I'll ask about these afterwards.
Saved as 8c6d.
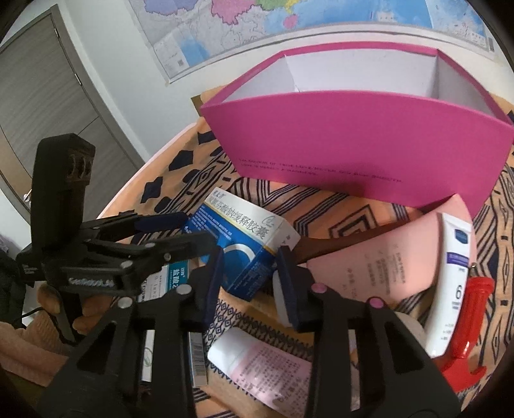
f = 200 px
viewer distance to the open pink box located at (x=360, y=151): 13.1cm
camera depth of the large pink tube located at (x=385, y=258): 9.6cm
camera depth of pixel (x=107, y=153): 106.3cm
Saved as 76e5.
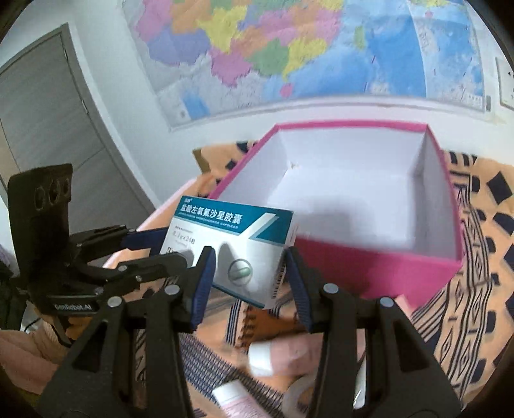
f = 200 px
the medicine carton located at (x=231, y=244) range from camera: 13.1cm
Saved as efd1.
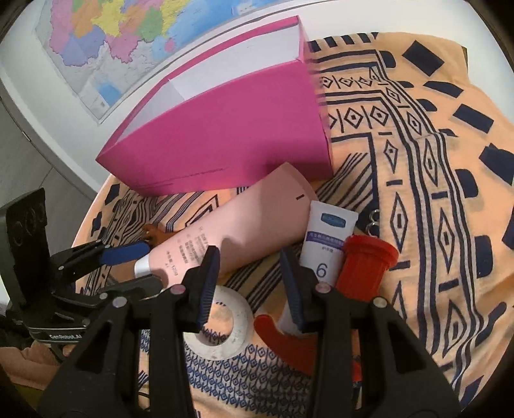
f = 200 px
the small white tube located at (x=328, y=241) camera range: 11.0cm
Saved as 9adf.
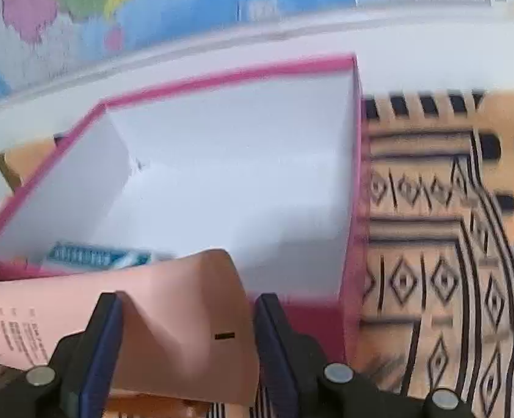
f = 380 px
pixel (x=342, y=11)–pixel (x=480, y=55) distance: 14.1cm
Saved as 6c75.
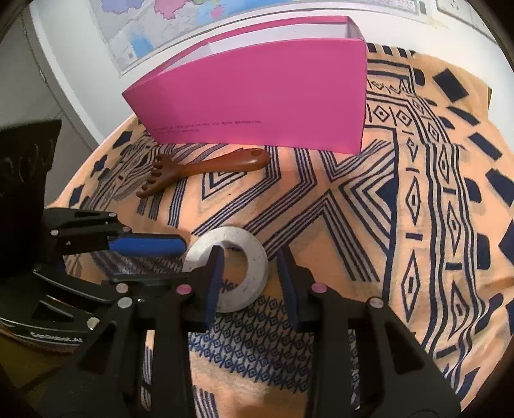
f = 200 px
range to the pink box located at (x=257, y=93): 15.1cm
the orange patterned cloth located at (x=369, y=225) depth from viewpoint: 11.9cm
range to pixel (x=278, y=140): 19.0cm
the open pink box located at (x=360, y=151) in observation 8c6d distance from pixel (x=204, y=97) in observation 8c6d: 52.2cm
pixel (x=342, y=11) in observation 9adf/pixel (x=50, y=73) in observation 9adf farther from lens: pixel (x=50, y=73) in observation 9adf
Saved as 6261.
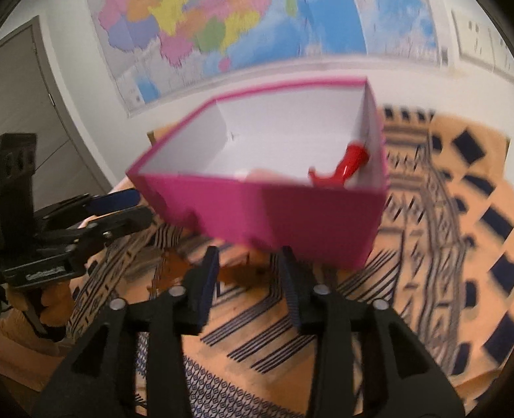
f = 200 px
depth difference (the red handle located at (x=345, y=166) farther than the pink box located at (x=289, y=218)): 8.9cm
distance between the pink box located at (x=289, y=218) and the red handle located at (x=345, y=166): 14.0cm
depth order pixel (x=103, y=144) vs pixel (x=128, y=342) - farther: pixel (x=103, y=144)
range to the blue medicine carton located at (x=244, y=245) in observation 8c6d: 12.9cm
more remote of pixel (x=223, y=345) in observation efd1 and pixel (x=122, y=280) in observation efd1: pixel (x=122, y=280) in observation efd1
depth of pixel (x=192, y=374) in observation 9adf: 11.4cm
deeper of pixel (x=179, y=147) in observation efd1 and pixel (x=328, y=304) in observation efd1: pixel (x=179, y=147) in observation efd1
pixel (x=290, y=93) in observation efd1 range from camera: 10.1cm
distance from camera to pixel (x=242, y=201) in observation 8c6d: 16.3cm
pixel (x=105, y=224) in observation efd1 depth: 32.0cm
